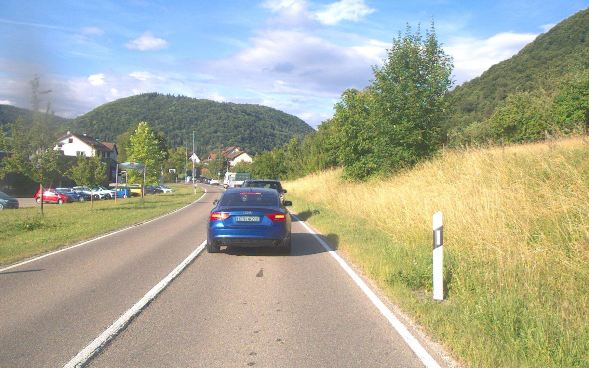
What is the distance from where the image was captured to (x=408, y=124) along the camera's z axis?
27.0 metres

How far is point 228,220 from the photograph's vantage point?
10480mm

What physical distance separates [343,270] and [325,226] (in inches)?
301

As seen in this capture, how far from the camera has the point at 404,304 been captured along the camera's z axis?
21.8 feet

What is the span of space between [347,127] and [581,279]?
1085 inches

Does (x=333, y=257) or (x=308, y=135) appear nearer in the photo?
(x=333, y=257)

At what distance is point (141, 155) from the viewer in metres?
57.3

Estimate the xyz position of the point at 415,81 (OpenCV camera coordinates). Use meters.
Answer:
(6.37, -5.13, 27.44)

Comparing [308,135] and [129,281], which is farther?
[308,135]

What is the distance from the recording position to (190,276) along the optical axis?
8.70 metres

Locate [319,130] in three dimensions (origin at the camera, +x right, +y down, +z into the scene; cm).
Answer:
(339, -679, 7006)

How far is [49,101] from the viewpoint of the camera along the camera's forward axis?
2900 centimetres

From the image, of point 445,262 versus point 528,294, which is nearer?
point 528,294

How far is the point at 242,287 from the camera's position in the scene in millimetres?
7884

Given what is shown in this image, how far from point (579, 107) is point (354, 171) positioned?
677 inches

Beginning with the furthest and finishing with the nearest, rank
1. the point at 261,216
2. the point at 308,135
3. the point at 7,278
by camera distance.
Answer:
the point at 308,135 > the point at 261,216 > the point at 7,278

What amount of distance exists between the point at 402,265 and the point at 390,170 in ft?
65.8

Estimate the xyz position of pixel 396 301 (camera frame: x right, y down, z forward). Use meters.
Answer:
(1.32, 1.45, 6.78)

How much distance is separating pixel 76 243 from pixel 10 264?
10.9 feet

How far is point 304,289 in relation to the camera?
760cm

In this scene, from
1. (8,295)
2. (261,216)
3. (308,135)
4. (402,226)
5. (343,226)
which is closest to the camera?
(8,295)

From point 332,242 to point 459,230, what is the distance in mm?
5000

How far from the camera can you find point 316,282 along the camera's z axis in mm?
8177
